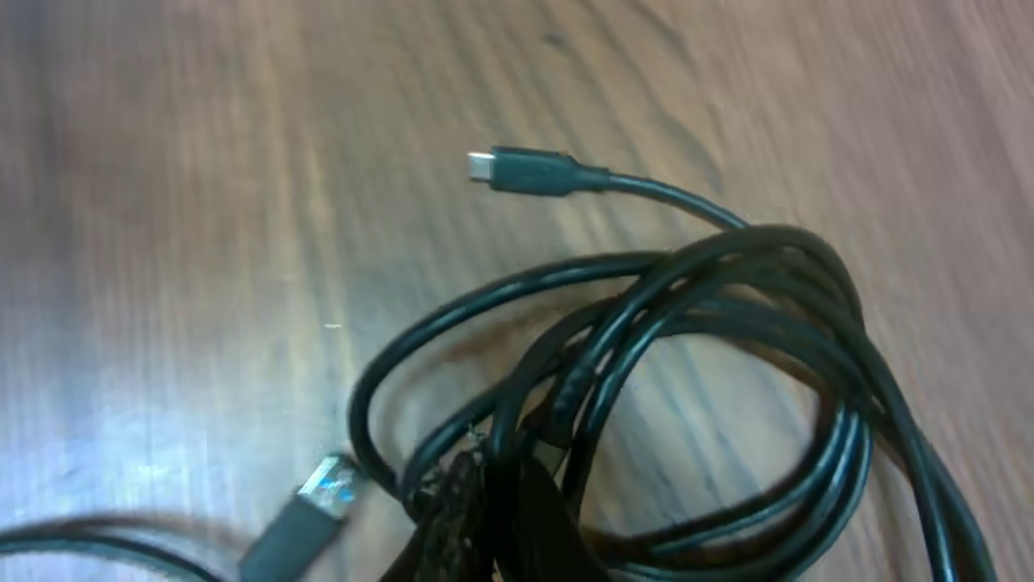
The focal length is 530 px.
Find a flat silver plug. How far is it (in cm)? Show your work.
Pixel: (307, 510)
Endpoints: (283, 509), (327, 544)
Apparent span = sqrt((327 - 283)^2 + (544 - 509)^2) = 56 px
Actual span: about 1.5 cm
Distance from the camera = focal length * actual span / apparent span = 530 * 1.5 / 56 = 14.2 cm
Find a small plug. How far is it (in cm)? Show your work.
Pixel: (525, 170)
Endpoints: (469, 165), (607, 180)
Apparent span = sqrt((607 - 469)^2 + (180 - 165)^2) = 139 px
Actual span: about 4.2 cm
Distance from the camera = focal length * actual span / apparent span = 530 * 4.2 / 139 = 16.0 cm
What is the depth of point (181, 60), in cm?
16.3
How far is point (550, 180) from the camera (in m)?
0.157
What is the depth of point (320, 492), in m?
0.142
